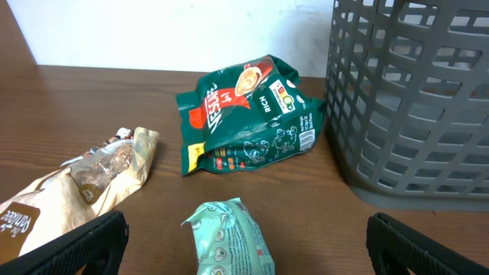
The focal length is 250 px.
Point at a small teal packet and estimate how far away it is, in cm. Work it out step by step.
Position in the image: (233, 253)
Endpoints: (196, 251), (261, 232)
Size in the image = sqrt((261 - 196)**2 + (251 - 232)**2) = 68 px
True size ~ 6.0 cm
Depth = focal length * true size / size in the image = 250 * 6.0 / 68 = 22.1 cm
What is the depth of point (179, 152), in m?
0.369
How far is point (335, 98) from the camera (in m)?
0.344
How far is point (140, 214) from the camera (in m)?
0.282
